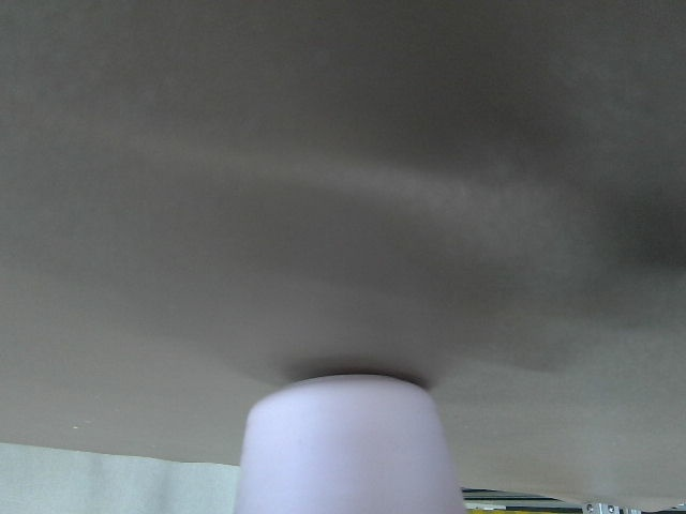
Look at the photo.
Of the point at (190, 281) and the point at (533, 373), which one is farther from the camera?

The point at (533, 373).

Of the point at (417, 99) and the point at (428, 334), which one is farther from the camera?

The point at (428, 334).

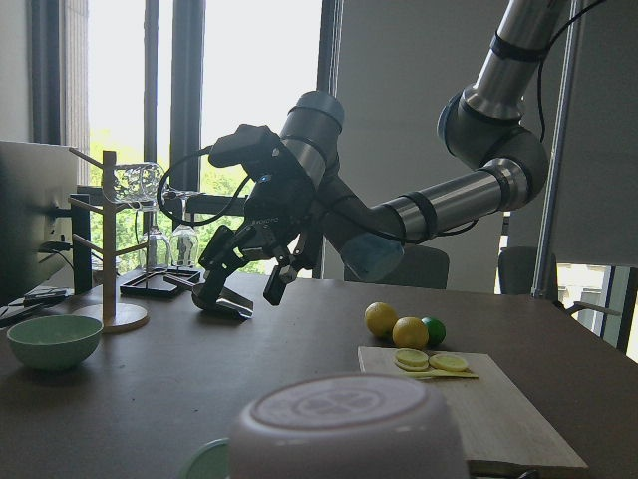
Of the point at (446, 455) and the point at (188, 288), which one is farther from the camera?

The point at (188, 288).

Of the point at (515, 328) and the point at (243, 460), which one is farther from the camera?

The point at (515, 328).

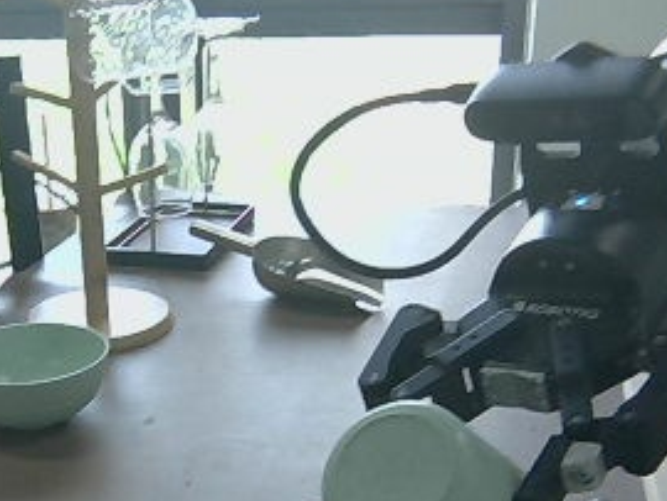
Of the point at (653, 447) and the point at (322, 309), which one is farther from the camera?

The point at (322, 309).

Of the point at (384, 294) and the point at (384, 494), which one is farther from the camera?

The point at (384, 294).

